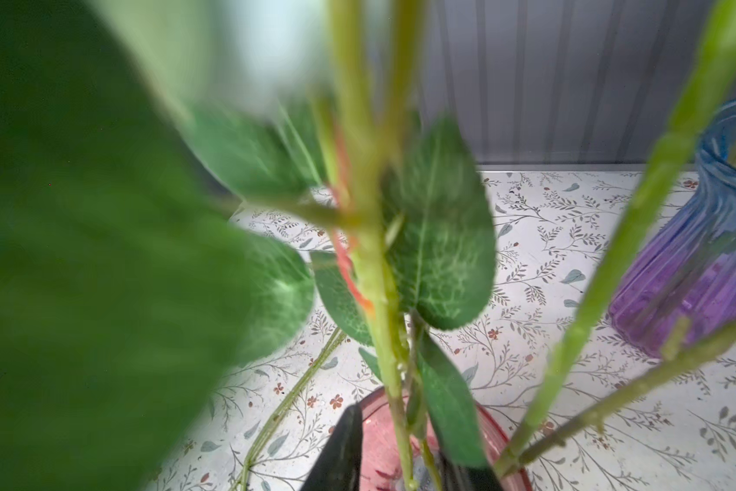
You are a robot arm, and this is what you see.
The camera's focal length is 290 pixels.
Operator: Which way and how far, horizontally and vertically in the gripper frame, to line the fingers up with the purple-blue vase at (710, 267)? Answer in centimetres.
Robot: 24.5 centimetres right, then 2.4 centimetres down.
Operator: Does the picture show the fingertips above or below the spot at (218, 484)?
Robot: Above.
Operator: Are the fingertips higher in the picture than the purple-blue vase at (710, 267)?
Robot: No.
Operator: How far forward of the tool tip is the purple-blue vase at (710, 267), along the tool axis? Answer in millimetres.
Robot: 136 millimetres.
